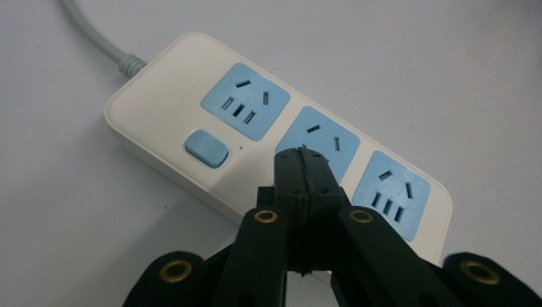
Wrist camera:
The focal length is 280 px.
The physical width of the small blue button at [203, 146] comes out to 0.5 inches.
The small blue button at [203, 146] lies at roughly 4.9 inches from the camera.
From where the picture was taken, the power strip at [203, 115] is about 5.1 inches away.
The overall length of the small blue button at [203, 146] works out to 0.7 inches.
